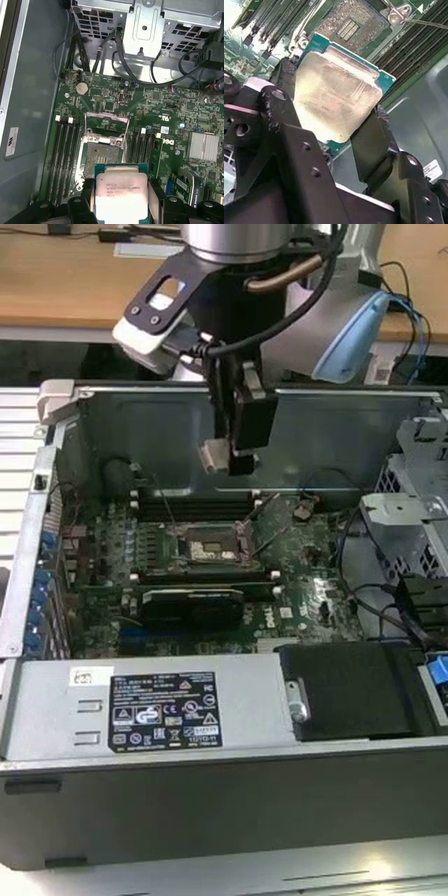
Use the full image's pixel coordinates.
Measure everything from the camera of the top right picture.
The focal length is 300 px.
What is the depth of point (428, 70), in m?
0.299
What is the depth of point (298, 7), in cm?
26.5
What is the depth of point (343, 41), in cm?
28.1
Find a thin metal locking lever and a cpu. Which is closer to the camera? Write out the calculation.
Thin metal locking lever: at (433, 24), depth ≈ 27.1 cm
Cpu: at (337, 97), depth ≈ 14.3 cm
Depths: 14.3 < 27.1
Answer: cpu
